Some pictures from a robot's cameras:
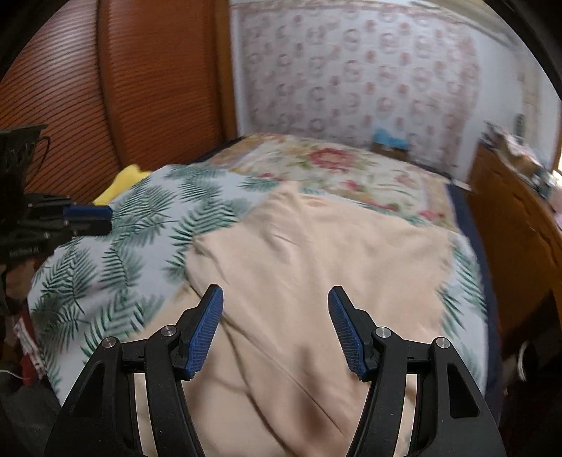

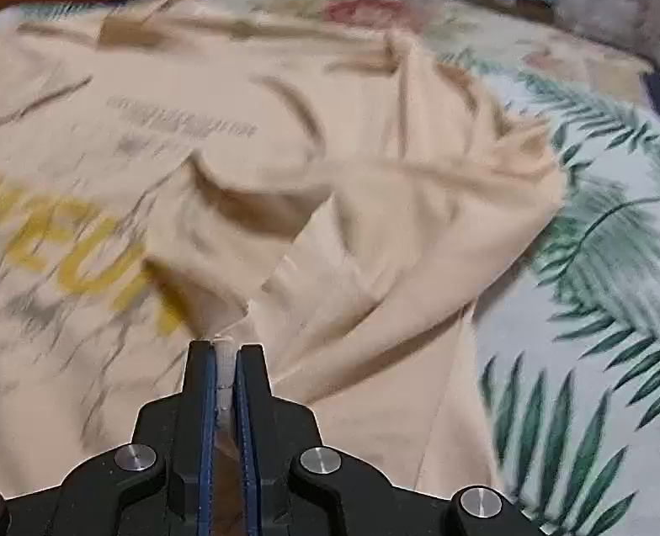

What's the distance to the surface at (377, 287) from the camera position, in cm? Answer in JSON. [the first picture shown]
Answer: {"result_cm": 20.3}
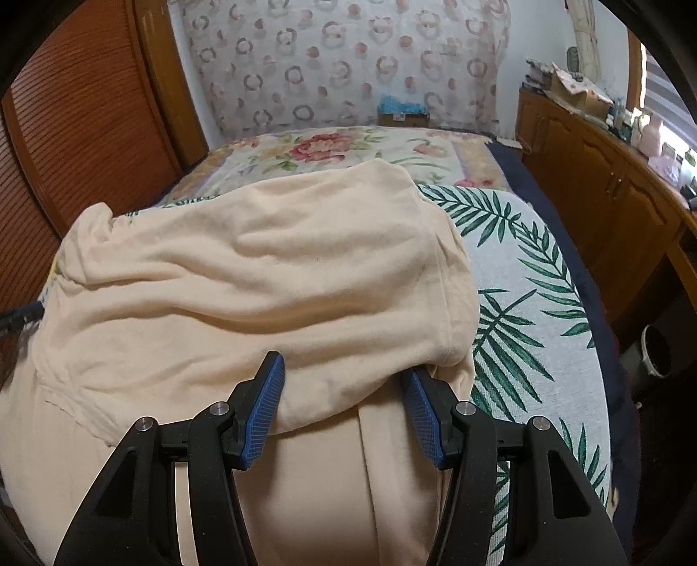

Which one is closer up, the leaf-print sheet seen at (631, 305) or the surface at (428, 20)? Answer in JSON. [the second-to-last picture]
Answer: {"result": "leaf-print sheet seen at (631, 305)"}
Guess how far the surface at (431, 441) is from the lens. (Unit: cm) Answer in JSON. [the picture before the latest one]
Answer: {"result_cm": 14.1}
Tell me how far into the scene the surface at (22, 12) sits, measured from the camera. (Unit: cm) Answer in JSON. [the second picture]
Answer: {"result_cm": 44.5}
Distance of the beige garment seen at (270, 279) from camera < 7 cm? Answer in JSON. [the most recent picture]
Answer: {"result": false}
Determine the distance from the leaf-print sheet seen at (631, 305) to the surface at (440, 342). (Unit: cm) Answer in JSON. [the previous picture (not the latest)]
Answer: {"result_cm": 11.0}
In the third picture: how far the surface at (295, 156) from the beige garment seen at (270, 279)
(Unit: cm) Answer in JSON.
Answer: {"result_cm": 98.7}
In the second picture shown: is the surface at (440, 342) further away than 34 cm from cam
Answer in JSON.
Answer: {"result": false}
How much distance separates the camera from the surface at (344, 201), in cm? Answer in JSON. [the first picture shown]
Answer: {"result_cm": 31.8}
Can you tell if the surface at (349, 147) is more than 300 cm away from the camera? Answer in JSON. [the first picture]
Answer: {"result": false}
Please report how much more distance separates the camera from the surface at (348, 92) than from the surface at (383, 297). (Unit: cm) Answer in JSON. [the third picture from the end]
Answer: {"result_cm": 134.3}
